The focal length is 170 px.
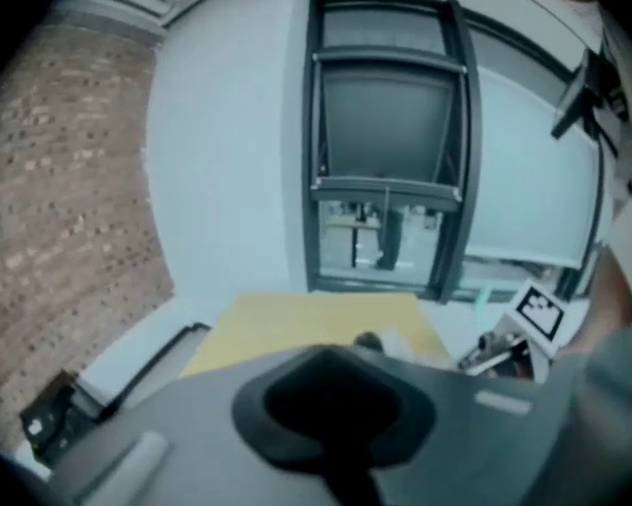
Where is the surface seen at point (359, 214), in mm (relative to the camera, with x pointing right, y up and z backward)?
(296, 271, -1119)

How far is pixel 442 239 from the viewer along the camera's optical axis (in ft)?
3.13

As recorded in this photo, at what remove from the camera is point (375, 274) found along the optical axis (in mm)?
1229

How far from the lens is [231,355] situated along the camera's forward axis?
0.33m

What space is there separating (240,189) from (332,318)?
2.259 feet

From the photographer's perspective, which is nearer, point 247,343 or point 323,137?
point 247,343

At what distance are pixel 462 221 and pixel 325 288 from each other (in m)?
0.96

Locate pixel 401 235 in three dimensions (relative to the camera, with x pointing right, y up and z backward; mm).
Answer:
(594, 130, -1083)

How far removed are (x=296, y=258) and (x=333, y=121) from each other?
2.987 feet

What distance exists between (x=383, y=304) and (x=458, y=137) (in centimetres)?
99.4

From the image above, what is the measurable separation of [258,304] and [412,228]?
1.05 m

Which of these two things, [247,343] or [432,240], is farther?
[432,240]

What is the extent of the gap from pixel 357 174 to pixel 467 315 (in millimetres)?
1200

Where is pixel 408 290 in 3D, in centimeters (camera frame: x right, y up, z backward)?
(64.5, -26.2, -105.7)

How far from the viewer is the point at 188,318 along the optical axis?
1237 millimetres

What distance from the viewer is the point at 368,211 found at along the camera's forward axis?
1097mm

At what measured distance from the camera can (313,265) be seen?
1142mm

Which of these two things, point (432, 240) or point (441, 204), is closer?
point (441, 204)

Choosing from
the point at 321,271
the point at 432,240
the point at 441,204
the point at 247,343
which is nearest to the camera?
the point at 247,343

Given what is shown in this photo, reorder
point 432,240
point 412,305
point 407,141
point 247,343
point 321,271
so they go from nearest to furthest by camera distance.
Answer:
point 247,343, point 412,305, point 407,141, point 432,240, point 321,271

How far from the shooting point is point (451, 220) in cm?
83.7

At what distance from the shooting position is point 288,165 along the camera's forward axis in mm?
710

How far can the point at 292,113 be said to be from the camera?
0.67 meters
